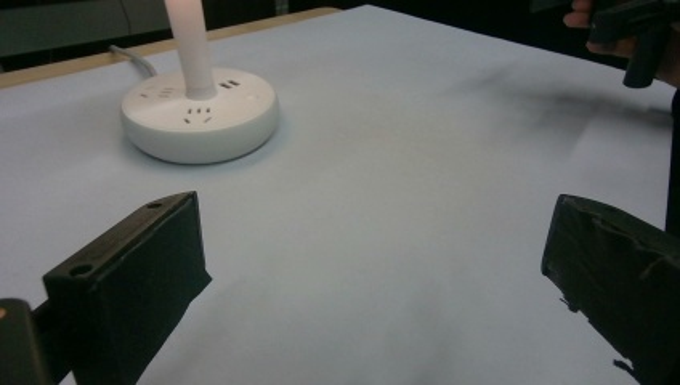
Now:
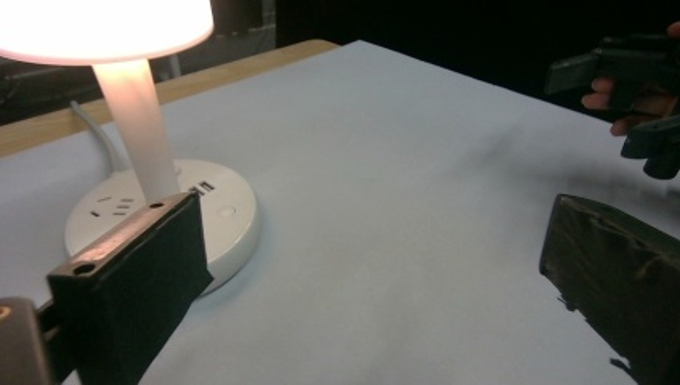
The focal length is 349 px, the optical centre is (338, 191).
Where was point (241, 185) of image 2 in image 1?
[262, 82]
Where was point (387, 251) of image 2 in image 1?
[387, 138]
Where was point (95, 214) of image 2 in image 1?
[144, 95]
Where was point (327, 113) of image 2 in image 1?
[336, 52]
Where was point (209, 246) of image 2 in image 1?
[237, 115]
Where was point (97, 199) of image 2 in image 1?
[144, 88]
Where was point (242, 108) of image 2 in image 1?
[260, 48]
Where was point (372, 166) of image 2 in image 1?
[376, 86]
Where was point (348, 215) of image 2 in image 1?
[354, 116]
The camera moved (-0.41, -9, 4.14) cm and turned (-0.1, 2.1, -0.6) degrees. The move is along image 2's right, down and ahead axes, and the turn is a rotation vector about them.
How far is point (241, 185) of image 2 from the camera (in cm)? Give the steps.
In image 1: (262, 82)
Lens distortion: small
Without the rotation = (262, 82) rotated by (0.1, -2.1, 0.6) degrees = (250, 80)
Shift in y = 80 - 185 = -105 px
Pixels from centre = 80 - 191 = -111 px
Depth = (focal length × move down - pixels from centre × move ahead) / shift = (349 × (-9) - (-111) × 4.14) / (-105) = (-3141 - (-459.54)) / (-105) = -2681.46 / (-105) = 25.5 cm
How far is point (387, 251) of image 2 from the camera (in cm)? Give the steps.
In image 1: (387, 138)
Lens distortion: small
Without the rotation = (387, 138) rotated by (0.1, -2.1, 0.6) degrees = (375, 138)
Shift in y = 138 - 251 = -113 px
Pixels from centre = 138 - 191 = -53 px
Depth = (focal length × move down - pixels from centre × move ahead) / shift = (349 × (-9) - (-53) × 4.14) / (-113) = (-3141 - (-219.42)) / (-113) = -2921.58 / (-113) = 25.9 cm
